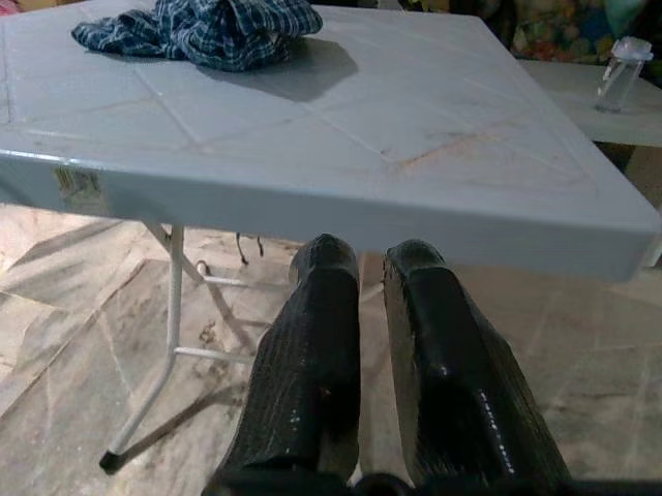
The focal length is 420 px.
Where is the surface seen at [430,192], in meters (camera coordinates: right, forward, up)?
(0.060, 0.248, 0.030)

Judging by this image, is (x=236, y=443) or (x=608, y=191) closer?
(x=236, y=443)

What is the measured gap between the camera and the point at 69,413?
0.885m

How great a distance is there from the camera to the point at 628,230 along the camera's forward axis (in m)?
0.236

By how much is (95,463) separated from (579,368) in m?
1.090

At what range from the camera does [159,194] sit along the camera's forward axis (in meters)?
0.263

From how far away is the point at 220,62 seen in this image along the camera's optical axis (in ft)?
1.362

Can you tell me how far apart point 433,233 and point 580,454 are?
86.7 centimetres

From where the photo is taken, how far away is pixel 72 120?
310 mm

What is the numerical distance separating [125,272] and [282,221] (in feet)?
3.714

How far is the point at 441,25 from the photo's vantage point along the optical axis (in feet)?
2.411

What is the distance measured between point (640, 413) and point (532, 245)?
96.4cm

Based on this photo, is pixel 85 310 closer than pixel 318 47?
No

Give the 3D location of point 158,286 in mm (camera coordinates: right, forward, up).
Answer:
(-488, 1194, -124)

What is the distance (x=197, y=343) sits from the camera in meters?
1.039

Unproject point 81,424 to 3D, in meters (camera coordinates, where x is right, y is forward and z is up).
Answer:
(-0.516, 0.868, -0.376)

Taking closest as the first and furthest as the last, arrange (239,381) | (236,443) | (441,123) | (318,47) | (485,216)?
(236,443)
(485,216)
(441,123)
(318,47)
(239,381)

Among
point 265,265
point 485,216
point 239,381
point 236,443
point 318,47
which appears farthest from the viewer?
point 265,265

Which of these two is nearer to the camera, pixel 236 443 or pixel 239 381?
pixel 236 443

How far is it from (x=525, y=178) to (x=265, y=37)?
28.4 cm

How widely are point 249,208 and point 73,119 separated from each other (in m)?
0.165

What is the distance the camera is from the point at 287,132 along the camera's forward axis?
1.021 ft

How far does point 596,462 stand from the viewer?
0.843m
